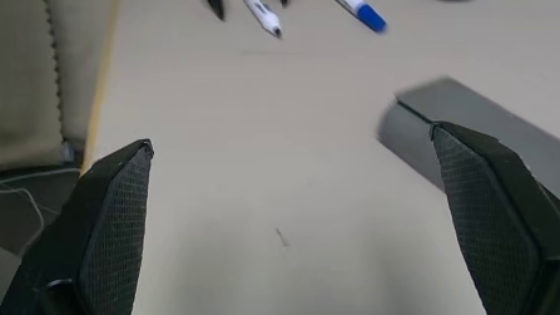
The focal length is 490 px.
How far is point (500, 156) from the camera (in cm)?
10.0
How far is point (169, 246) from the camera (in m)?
0.23
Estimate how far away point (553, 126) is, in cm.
30.4
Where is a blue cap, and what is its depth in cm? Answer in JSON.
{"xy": [366, 14], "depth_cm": 40.9}
